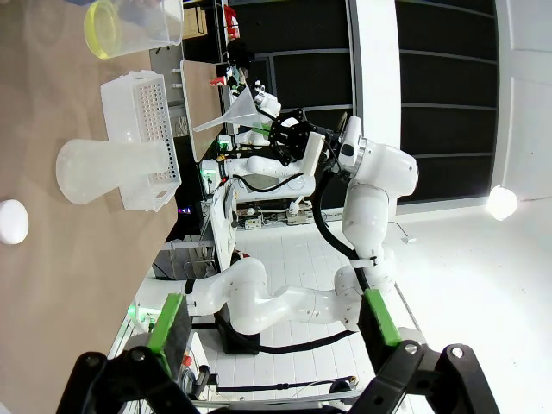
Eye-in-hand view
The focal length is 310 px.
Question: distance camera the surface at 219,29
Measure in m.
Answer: about 3.56 m

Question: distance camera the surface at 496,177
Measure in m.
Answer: about 4.83 m

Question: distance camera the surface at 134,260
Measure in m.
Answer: about 0.63 m

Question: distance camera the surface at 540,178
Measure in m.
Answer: about 3.57 m

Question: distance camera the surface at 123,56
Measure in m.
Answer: about 0.61 m

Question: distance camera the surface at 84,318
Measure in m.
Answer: about 0.41 m

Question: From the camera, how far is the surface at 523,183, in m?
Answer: about 4.02 m

